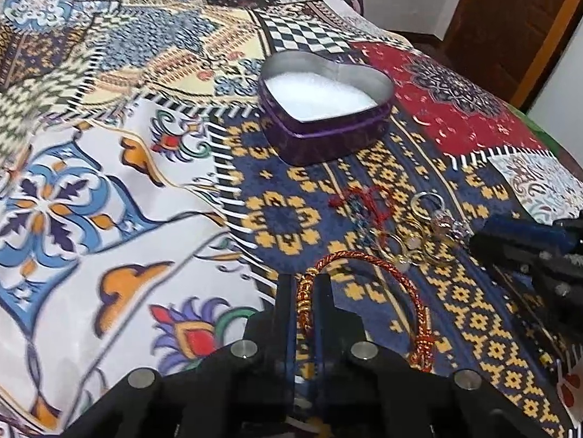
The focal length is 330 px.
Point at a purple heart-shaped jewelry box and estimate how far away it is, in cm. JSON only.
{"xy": [300, 143], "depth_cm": 19.9}
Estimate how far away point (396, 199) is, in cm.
19.9
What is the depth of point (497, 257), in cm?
16.0
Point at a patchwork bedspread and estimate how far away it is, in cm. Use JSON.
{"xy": [114, 214], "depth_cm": 14.1}
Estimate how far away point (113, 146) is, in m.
0.17
